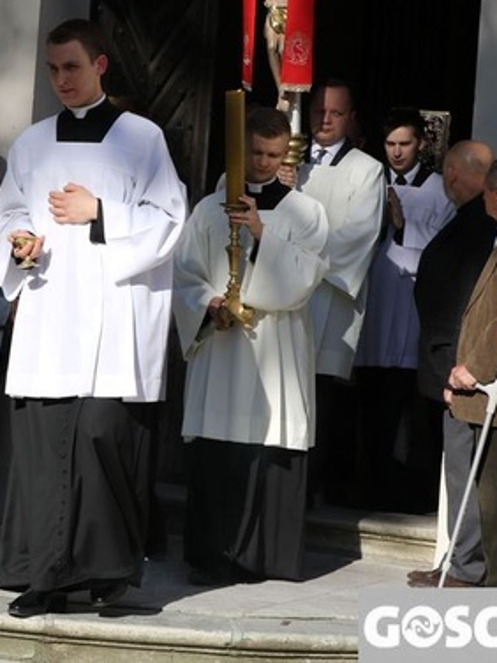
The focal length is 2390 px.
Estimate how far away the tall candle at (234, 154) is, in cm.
780.5
